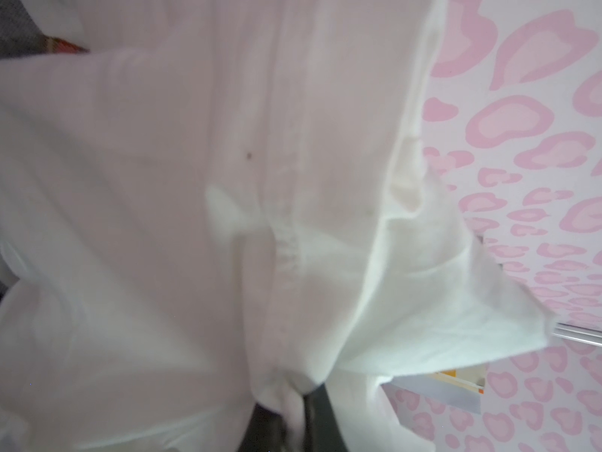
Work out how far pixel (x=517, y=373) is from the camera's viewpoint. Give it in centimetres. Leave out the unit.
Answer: 78.4
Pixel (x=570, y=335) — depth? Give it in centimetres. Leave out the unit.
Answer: 76.2
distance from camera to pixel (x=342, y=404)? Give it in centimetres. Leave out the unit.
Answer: 8.8
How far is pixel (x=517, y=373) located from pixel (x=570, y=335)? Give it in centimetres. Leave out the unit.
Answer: 17.9
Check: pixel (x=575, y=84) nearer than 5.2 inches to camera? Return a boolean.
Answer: false
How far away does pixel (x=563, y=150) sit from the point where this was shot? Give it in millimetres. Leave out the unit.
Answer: 287
